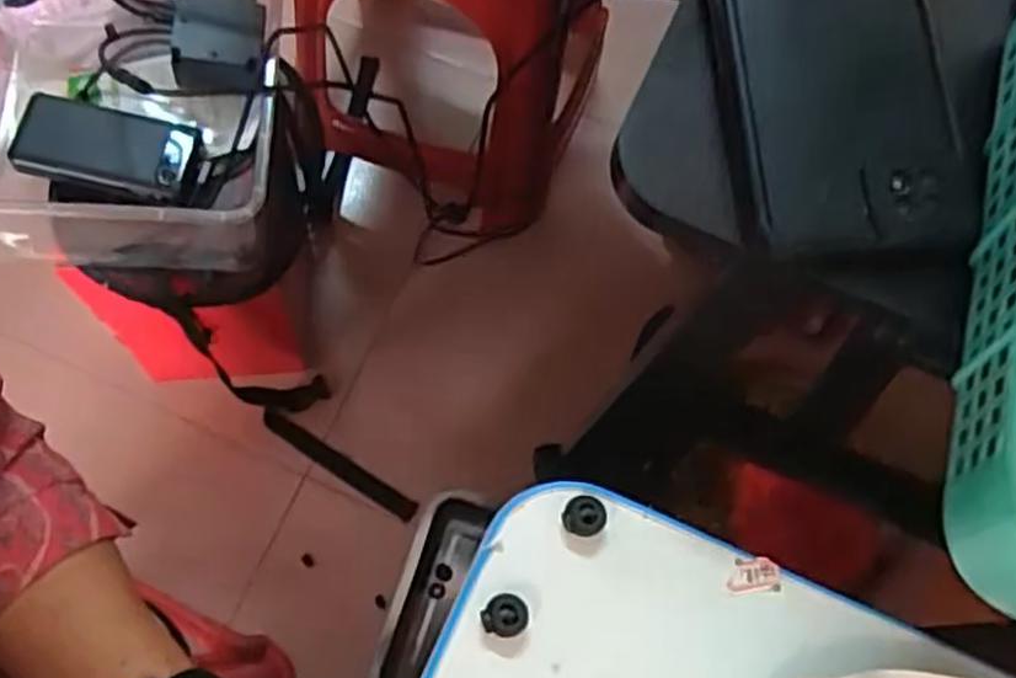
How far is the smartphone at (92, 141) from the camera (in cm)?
76.7
